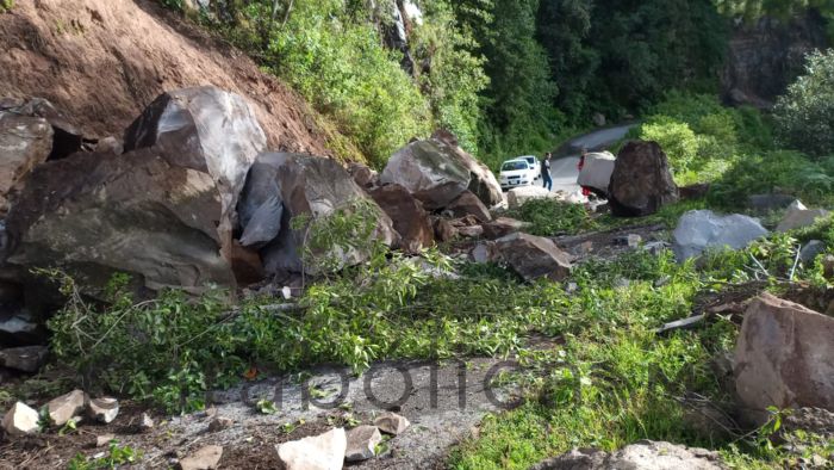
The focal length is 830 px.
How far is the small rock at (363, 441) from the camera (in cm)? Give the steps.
Edges: (363, 425), (363, 460)
True span ≈ 21.6 cm
Span in the image = 460 - 425 = 35 px
Depth = focal length × true span / span in the image = 830 × 21.6 / 35 = 512.2 cm
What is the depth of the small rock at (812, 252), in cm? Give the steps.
Edges: (800, 261), (824, 242)
True span ≈ 30.7 cm
Span in the image = √((824 - 800)² + (261 - 242)²) = 31 px
Depth = focal length × true span / span in the image = 830 × 30.7 / 31 = 822.0 cm
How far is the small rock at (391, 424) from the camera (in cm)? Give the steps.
Edges: (376, 417), (406, 429)
True span ≈ 20.7 cm
Span in the image = √((406 - 376)² + (429 - 417)²) = 32 px
Depth = focal length × true span / span in the image = 830 × 20.7 / 32 = 536.9 cm
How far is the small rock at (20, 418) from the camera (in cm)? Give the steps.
Edges: (0, 424), (40, 424)
True span ≈ 26.5 cm
Span in the image = 40 - 0 = 40 px
Depth = focal length × true span / span in the image = 830 × 26.5 / 40 = 549.9 cm
